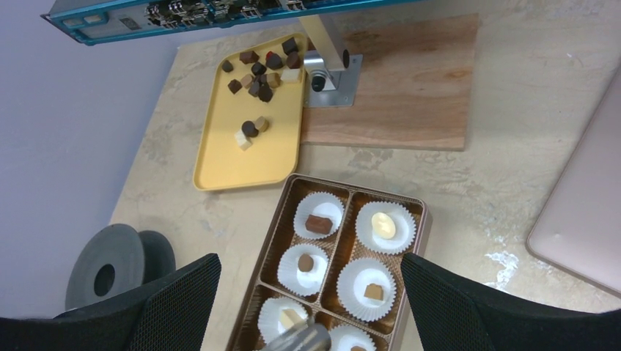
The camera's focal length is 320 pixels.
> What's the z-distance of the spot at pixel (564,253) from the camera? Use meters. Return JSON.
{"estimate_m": 0.335}
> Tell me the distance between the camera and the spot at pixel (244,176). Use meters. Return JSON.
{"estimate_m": 0.558}
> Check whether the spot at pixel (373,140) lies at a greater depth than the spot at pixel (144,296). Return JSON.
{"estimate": true}
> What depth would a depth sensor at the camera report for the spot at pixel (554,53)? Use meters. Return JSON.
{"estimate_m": 0.413}
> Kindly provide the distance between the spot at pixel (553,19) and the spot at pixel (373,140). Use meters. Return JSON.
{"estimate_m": 0.293}
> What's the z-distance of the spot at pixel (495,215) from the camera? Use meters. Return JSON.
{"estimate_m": 0.378}
